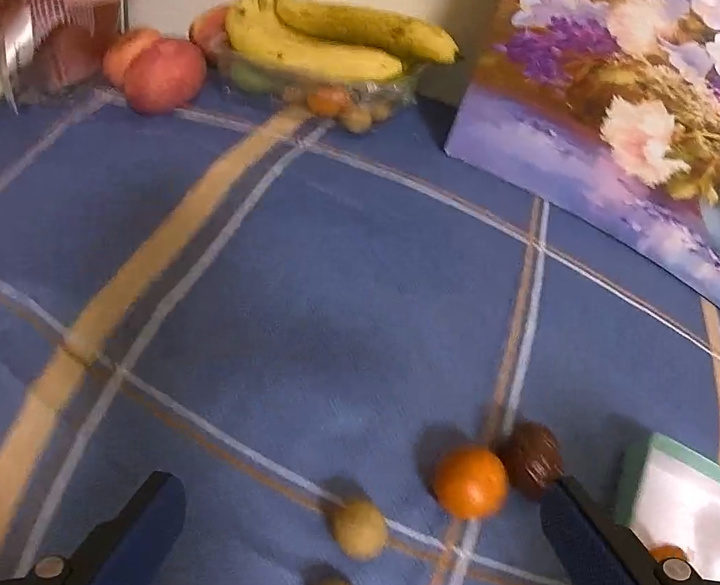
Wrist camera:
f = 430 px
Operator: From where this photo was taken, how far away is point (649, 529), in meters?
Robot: Approximately 0.188 meters.
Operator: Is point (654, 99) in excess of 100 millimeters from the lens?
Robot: Yes.
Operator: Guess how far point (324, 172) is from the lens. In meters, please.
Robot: Approximately 0.312 meters.
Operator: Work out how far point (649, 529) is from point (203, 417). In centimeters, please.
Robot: Approximately 26.9 centimeters.
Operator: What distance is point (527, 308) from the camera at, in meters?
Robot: Approximately 0.267 meters.
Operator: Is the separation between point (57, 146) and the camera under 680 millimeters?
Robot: Yes.
